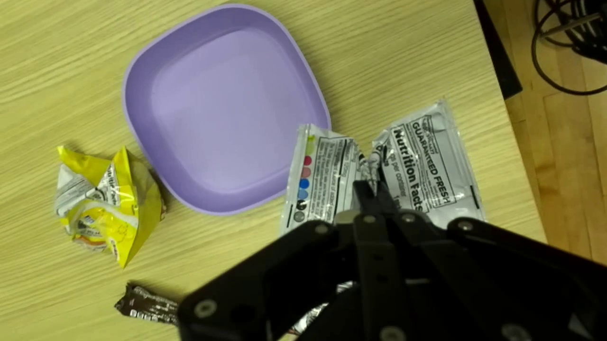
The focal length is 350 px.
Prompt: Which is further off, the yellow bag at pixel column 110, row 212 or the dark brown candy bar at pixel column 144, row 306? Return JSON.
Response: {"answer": "dark brown candy bar"}

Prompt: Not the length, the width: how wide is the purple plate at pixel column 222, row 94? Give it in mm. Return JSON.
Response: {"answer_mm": 183}

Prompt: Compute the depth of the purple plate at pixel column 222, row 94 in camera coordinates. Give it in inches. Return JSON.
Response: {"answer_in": 13.9}

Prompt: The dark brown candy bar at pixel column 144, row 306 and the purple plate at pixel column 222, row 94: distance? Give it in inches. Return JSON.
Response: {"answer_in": 10.2}

